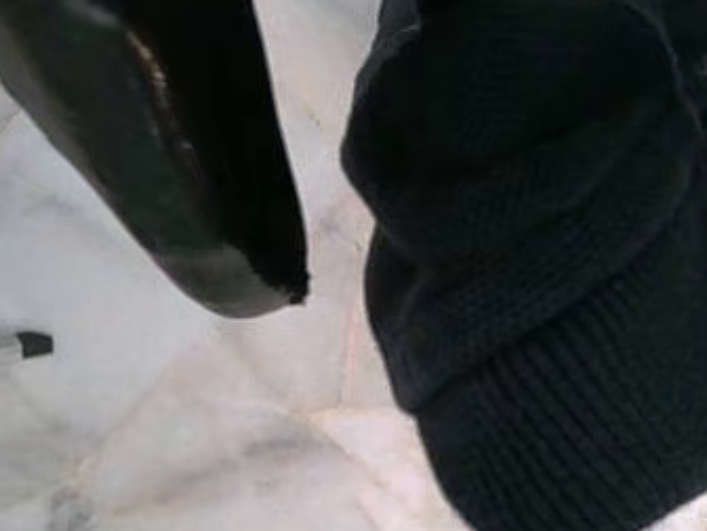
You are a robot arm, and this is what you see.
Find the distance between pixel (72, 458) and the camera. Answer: 986 mm
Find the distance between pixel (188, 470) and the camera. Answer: 971 mm
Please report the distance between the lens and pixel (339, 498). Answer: 954 mm
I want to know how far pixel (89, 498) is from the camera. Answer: 997 mm
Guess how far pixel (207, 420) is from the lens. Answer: 947 mm
